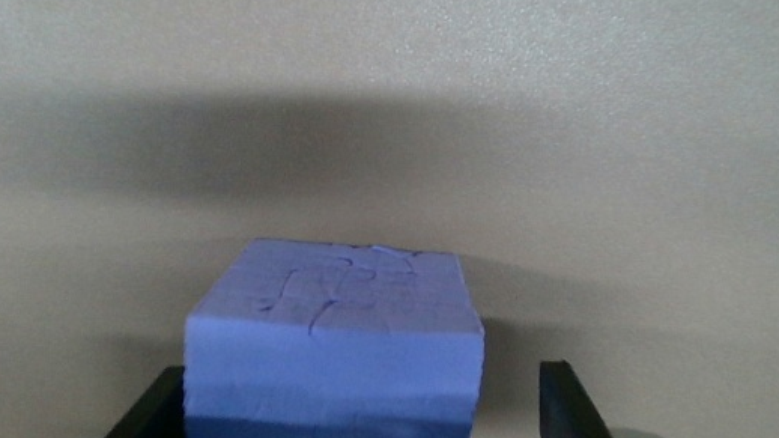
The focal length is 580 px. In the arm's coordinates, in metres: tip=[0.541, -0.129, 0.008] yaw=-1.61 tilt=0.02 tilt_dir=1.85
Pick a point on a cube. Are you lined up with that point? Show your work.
Cube: pixel (333, 392)
Spot straight below the gripper: (369, 372)
Offset right in the picture: about -0.004 m
Offset up in the picture: about 0.019 m, ignoring height (the point only appears below the landing spot because of the viewpoint)
Picture right, in the arm's axes = (cos(yaw), sin(yaw)) = (cos(-1.61), sin(-1.61)) = (-0.039, -0.999)
Picture up, in the arm's axes = (-sin(yaw), cos(yaw)) = (0.999, -0.039)
Move = offset right * picture right + offset up * picture up = -0.004 * (-0.039, -0.999) + 0.019 * (0.999, -0.039) = (0.019, 0.003) m
Goal = tip + move = (0.541, -0.129) + (0.019, 0.003) = (0.560, -0.126) m
Length of the move = sqrt(0.019^2 + 0.003^2) = 0.019 m
Lined up (within 0.02 m)? 0.019 < 0.02, so yes
